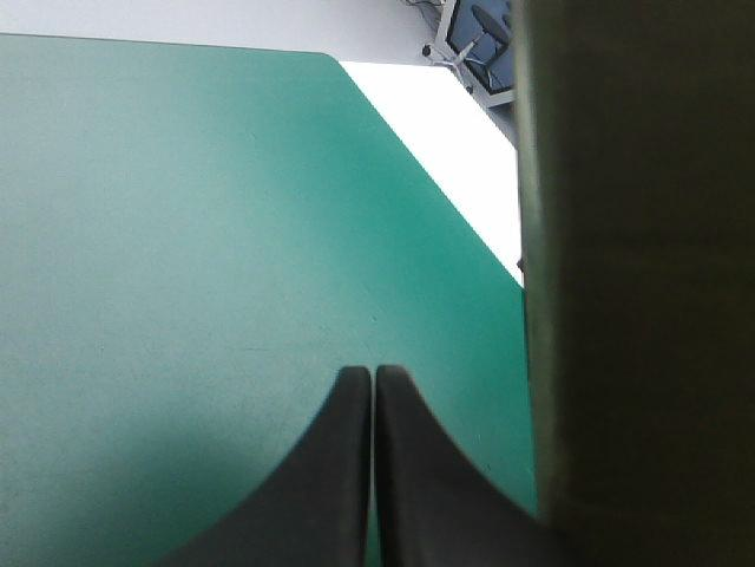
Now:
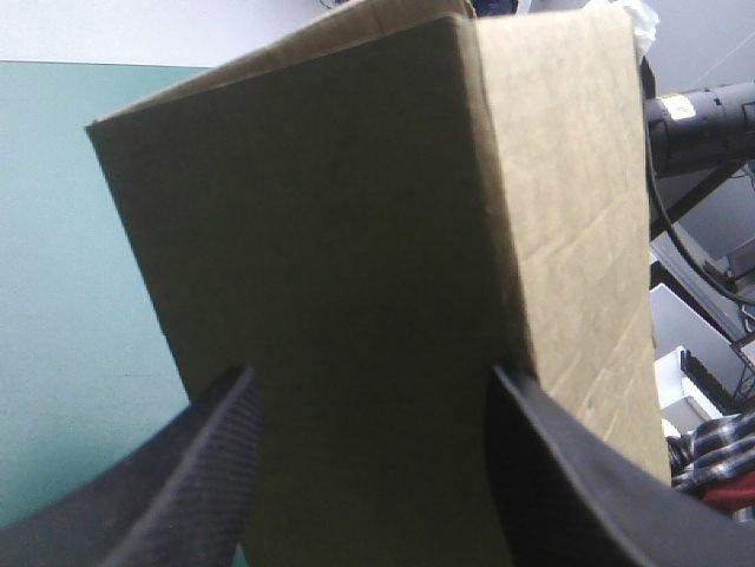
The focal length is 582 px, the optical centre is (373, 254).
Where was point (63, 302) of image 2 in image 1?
[192, 276]
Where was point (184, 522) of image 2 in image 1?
on the gripper
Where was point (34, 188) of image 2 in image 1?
[162, 165]
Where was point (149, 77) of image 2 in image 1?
[254, 61]
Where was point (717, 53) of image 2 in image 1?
out of view
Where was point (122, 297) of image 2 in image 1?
[241, 273]
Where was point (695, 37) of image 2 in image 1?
out of view
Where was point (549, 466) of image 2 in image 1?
on the gripper
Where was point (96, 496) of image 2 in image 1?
on the gripper
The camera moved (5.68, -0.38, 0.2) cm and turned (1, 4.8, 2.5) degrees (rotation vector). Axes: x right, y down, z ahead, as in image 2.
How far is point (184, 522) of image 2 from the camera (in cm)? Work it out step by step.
Same point in image 1: it moves with the camera, so can't triangulate
Depth by eye ≈ 7.6 cm
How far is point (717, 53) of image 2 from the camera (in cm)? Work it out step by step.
Same point in image 1: out of view, so can't triangulate
Depth by eye ≈ 195.5 cm
